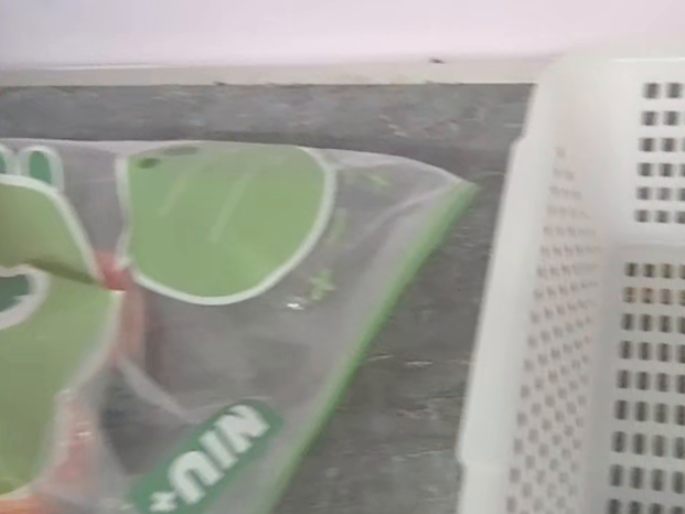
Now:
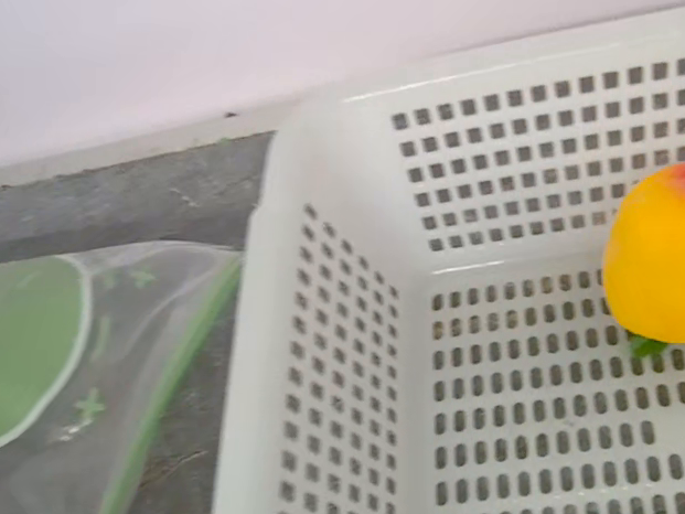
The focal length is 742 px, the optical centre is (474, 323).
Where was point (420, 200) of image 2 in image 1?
[643, 169]
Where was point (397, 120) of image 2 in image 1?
[649, 89]
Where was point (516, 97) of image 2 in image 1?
out of view
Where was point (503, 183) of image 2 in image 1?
out of view
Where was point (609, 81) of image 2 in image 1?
out of view
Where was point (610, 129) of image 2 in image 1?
out of view
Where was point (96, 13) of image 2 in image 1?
out of view
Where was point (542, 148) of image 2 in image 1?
out of view
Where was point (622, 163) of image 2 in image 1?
out of view
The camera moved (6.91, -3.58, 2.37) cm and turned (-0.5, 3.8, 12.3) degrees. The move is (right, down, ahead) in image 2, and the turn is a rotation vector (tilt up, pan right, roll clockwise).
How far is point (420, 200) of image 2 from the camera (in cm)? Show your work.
Match in image 1: (643, 169)
Lens distortion: small, but non-square pixels can throw off triangulation
Estimated depth ≈ 36.0 cm
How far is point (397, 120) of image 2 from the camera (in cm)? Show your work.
Match in image 1: (649, 89)
Lens distortion: small, but non-square pixels can throw off triangulation
Estimated depth ≈ 33.0 cm
